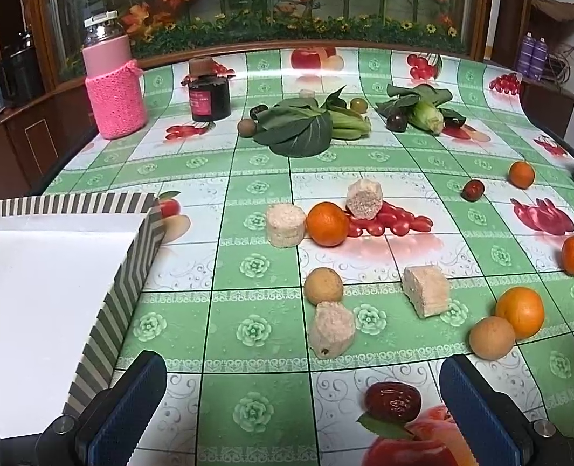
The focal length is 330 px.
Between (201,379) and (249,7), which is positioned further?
(249,7)

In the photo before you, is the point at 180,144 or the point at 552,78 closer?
the point at 180,144

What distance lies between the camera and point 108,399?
75 mm

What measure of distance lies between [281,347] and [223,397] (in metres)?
0.044

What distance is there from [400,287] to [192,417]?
0.151 m

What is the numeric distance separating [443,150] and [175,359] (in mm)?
366

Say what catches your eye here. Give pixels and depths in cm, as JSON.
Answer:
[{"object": "dark jar", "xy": [210, 96], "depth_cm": 41.8}]

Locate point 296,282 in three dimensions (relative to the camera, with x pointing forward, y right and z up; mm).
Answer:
(215, 6, -32)

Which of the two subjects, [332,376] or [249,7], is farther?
[249,7]

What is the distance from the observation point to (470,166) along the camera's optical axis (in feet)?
1.120

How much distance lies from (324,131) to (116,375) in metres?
0.303

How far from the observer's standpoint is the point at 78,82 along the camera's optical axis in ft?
3.371

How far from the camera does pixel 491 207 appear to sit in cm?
28.0

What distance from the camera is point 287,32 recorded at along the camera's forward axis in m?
1.122

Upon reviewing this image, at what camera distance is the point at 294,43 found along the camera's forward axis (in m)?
1.091

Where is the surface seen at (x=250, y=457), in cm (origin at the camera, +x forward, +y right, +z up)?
(12.9, -1.8, -10.4)

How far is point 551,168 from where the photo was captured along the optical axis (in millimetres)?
362

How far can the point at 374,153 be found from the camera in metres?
0.352
